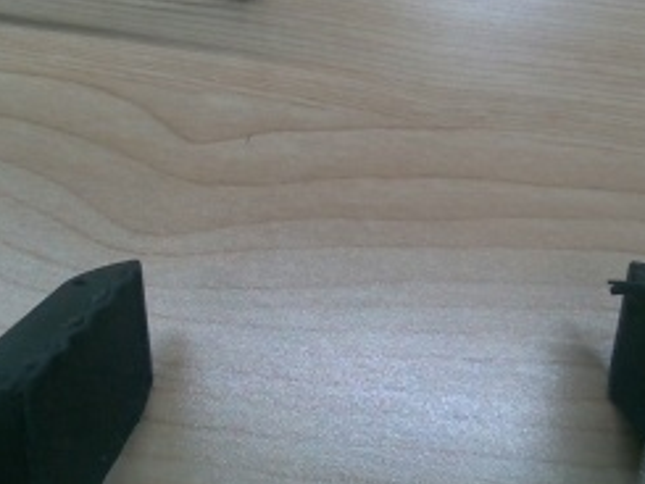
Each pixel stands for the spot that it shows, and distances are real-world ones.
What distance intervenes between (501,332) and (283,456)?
0.152 ft

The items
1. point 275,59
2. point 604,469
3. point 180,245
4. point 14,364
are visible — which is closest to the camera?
point 14,364

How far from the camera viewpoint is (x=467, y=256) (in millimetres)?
116

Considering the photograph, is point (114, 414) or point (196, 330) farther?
point (196, 330)

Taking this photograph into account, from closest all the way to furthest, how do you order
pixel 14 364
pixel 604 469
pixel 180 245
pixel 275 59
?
pixel 14 364 → pixel 604 469 → pixel 180 245 → pixel 275 59

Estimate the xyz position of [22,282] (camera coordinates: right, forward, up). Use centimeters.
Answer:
(-6.0, 11.4, -0.8)

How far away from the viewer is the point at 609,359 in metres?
0.105

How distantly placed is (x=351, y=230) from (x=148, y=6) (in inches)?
3.43

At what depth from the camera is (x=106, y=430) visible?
76mm

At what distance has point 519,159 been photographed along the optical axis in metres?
0.128

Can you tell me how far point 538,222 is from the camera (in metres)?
0.119

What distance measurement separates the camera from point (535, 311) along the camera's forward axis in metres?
0.110

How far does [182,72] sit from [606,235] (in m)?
0.104

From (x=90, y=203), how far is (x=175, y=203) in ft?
0.059

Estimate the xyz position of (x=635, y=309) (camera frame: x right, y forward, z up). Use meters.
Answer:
(0.045, 0.081, -0.010)

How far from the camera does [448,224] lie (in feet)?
0.392

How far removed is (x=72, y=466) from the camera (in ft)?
0.222

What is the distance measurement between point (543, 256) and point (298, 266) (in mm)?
50

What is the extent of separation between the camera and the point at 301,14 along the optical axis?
0.151 m

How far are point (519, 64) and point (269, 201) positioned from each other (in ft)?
0.236

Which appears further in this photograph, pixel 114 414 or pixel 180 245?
pixel 180 245

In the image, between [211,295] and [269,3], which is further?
[269,3]

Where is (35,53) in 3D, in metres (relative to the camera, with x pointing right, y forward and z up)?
(-0.072, 0.146, 0.047)
